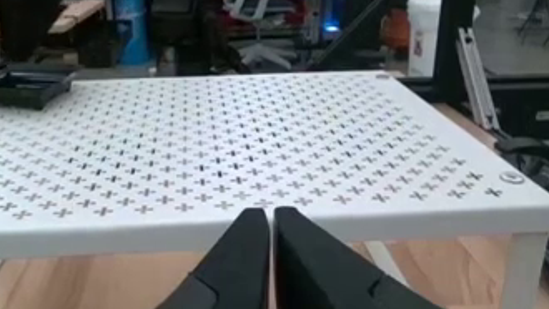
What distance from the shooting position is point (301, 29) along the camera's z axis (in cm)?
436.3

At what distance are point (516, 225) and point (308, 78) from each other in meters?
0.196

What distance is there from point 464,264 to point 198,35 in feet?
1.447

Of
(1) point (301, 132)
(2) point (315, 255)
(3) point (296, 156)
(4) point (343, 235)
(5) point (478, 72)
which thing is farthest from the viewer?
(5) point (478, 72)

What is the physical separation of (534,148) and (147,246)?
542 millimetres

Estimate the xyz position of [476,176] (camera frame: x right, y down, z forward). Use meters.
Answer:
(0.087, 0.010, 0.244)

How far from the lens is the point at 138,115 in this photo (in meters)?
0.316

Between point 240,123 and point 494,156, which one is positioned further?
point 240,123

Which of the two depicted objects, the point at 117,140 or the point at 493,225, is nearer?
the point at 493,225

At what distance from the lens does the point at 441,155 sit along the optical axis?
0.864 ft

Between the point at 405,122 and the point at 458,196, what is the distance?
83mm

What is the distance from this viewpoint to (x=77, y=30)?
2230 mm

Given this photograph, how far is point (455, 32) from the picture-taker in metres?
0.762

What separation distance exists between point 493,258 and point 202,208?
0.986ft

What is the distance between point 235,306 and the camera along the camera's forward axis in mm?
66

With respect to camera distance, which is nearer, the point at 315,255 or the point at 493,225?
the point at 315,255

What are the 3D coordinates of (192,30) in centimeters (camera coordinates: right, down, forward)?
(-10.9, -16.2, 69.3)

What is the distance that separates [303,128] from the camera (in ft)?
0.971

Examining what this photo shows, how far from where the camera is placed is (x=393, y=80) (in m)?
0.377

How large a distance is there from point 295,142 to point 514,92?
62.2cm

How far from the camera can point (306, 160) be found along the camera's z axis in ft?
0.848

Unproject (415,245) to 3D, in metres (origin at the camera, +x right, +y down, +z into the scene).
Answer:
(0.111, 0.073, 0.446)

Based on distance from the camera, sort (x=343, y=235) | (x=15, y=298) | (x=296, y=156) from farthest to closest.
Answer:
1. (x=15, y=298)
2. (x=296, y=156)
3. (x=343, y=235)
